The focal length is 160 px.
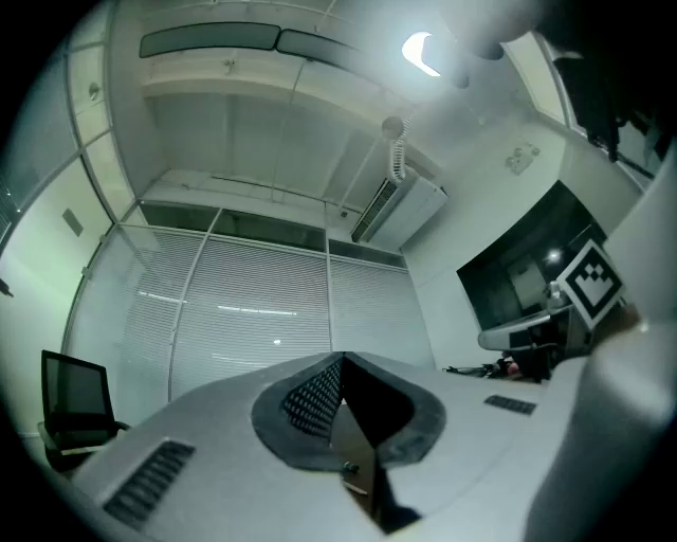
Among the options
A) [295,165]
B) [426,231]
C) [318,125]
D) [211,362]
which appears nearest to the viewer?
[211,362]

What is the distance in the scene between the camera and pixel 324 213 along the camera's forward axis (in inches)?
87.33

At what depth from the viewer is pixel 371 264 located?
2039 mm

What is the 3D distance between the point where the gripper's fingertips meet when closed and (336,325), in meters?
1.42

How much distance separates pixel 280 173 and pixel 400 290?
2.29 meters

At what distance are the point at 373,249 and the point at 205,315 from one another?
6.902ft

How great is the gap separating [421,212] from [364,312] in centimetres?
140.4

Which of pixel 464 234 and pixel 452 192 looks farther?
pixel 452 192

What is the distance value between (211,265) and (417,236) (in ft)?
8.64

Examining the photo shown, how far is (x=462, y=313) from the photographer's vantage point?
4.808 ft

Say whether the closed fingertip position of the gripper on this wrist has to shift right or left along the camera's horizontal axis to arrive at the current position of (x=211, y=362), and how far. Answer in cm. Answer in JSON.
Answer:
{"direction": "left", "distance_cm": 94.9}

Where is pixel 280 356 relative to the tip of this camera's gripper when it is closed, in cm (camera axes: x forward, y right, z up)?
(101.2, -48.2, -60.8)

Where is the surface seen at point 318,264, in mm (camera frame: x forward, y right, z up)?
(1729, -247, 85)

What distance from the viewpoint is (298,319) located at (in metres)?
1.34

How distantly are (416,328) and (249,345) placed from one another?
1.80 meters

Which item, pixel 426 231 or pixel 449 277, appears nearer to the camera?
pixel 449 277

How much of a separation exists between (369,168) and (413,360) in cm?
248.5

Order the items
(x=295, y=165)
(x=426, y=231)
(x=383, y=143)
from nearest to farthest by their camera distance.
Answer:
1. (x=383, y=143)
2. (x=295, y=165)
3. (x=426, y=231)

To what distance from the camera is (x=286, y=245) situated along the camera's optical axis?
1.68 m

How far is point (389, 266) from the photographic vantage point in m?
2.17

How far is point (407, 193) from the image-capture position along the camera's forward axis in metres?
1.59

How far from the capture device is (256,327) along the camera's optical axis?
1.15m

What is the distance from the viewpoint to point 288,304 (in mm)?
1365

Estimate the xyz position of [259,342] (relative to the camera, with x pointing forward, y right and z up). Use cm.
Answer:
(110.7, -63.7, -55.1)

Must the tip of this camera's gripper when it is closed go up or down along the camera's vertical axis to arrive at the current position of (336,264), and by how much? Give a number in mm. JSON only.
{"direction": "up", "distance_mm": 143}

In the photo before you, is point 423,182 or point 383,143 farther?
point 383,143

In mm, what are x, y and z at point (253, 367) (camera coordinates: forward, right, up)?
(992, -653, -712)
